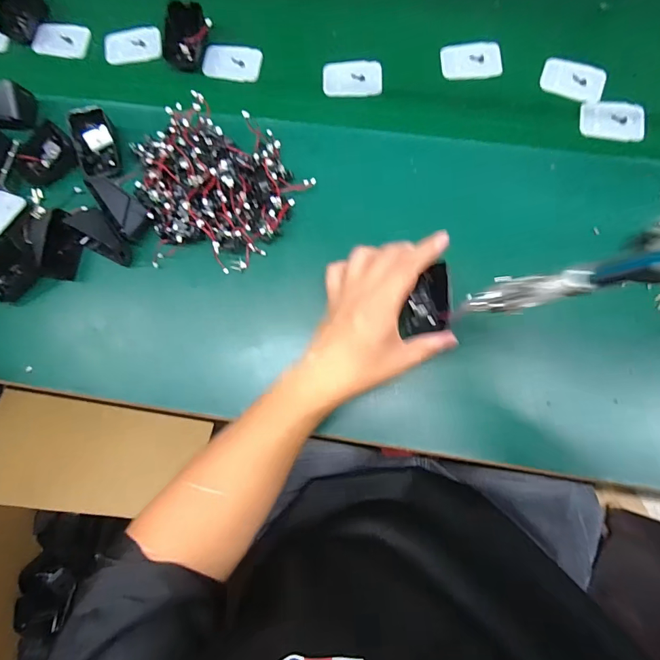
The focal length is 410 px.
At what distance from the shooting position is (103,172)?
1.563 ft

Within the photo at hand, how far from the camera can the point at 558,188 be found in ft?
1.53

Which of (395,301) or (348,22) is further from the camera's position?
(348,22)

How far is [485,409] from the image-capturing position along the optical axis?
1.799ft

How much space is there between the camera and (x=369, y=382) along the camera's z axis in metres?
0.36

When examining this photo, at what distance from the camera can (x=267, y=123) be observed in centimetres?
47.1

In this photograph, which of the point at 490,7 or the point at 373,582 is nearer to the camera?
the point at 373,582

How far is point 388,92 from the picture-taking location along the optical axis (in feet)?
1.61

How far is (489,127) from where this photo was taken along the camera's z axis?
0.47 m

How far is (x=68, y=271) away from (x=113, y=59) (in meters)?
0.28

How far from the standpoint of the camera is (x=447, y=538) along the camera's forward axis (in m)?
0.36

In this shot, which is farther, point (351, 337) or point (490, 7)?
point (490, 7)

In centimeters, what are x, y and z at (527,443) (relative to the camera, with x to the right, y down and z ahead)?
(24.8, 14.2, 51.3)

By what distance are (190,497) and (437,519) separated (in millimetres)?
232

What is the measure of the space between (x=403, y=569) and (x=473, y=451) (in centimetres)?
27.0

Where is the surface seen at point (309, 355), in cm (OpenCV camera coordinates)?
(-1.8, 2.3, 36.2)

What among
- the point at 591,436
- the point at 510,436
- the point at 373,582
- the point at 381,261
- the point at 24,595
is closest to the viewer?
the point at 373,582

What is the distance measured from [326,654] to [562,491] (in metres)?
0.39

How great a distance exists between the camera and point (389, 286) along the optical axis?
0.34 m

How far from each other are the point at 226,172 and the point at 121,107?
6.17 inches

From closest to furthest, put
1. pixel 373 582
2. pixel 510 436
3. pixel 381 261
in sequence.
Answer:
pixel 373 582, pixel 381 261, pixel 510 436

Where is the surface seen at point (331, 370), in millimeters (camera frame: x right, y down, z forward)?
(1, 35, 354)

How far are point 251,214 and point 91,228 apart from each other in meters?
0.17
